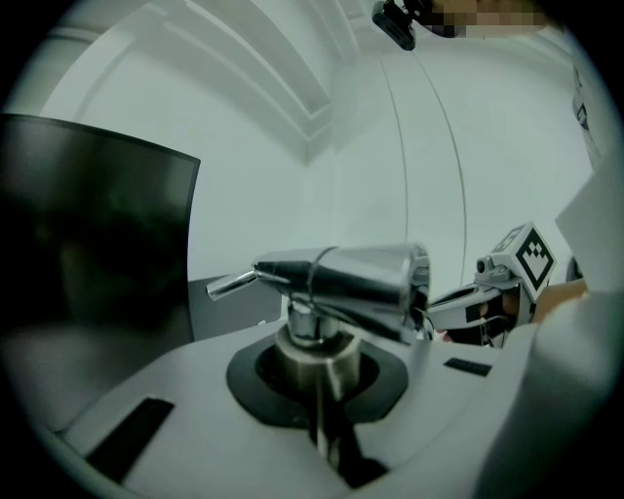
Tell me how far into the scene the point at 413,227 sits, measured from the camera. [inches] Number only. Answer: 24.6
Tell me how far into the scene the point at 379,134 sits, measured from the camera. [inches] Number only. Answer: 26.8
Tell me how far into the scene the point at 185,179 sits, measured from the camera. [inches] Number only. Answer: 5.4
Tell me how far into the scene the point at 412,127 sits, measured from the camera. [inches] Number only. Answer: 23.2
